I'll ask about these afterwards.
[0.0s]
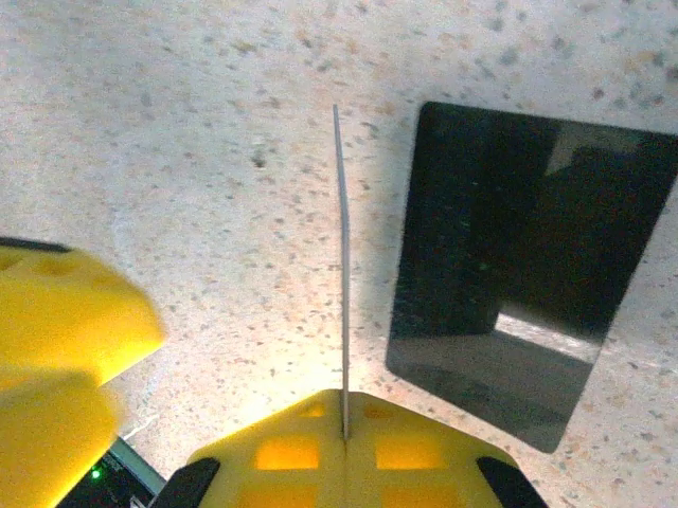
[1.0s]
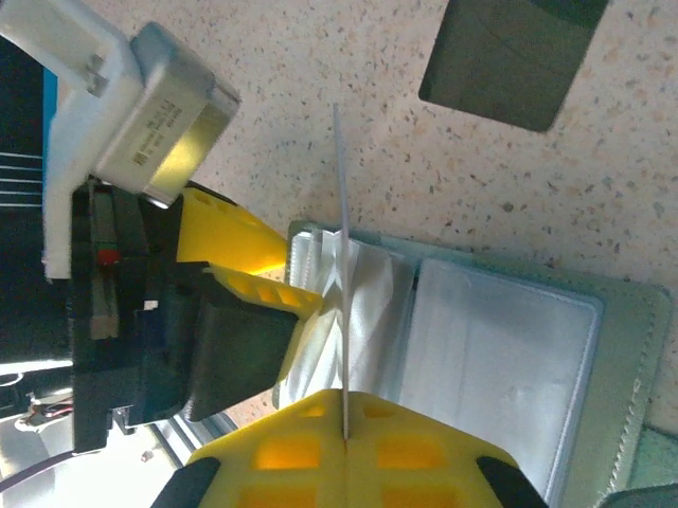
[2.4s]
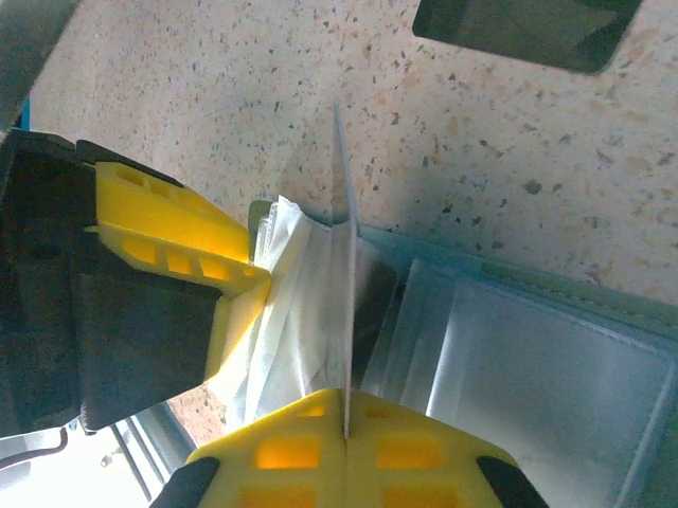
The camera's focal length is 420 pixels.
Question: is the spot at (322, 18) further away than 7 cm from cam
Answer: Yes

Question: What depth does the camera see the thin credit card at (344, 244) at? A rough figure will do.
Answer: It's about 13 cm away.

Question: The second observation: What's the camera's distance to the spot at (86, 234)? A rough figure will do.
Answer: The depth is 13 cm.

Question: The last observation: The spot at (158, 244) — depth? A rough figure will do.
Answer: Maybe 12 cm.

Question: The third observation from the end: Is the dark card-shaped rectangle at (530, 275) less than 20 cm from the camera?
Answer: Yes

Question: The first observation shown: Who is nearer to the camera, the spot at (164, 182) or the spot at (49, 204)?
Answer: Looks like the spot at (164, 182).

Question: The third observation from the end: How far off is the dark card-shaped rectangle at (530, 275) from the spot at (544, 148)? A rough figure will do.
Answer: Around 3 cm.

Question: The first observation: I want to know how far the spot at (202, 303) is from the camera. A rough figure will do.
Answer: I'd say 20 cm.

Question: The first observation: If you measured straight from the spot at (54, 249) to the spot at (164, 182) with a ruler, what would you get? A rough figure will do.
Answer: Straight line: 7 cm.

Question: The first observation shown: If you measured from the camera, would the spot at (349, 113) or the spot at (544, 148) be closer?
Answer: That's the spot at (544, 148).

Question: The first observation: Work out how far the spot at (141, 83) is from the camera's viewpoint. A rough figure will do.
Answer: The depth is 16 cm.

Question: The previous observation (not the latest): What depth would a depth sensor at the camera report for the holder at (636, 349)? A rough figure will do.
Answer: 12 cm or so.

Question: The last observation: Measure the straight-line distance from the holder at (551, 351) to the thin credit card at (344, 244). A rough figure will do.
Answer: 7 cm

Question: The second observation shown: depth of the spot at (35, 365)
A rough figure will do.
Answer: 14 cm from the camera.

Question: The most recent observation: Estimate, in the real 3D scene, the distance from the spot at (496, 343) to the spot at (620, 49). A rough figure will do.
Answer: Around 7 cm.

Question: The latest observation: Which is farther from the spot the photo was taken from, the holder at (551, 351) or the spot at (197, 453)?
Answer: Looks like the holder at (551, 351).

